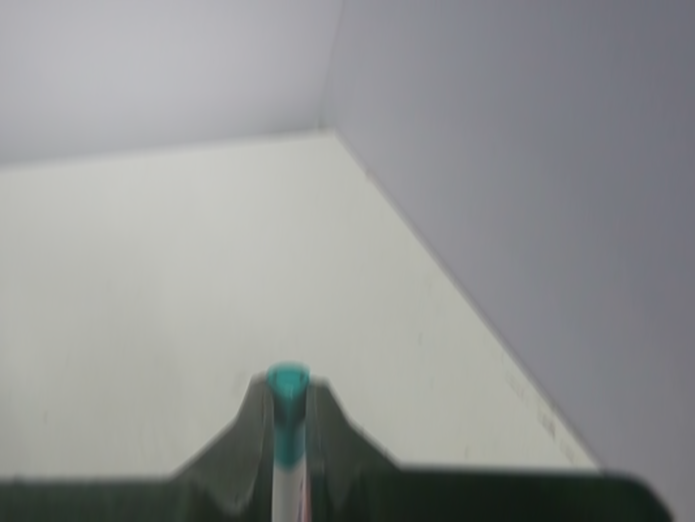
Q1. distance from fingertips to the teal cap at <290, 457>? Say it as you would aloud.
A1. Two centimetres

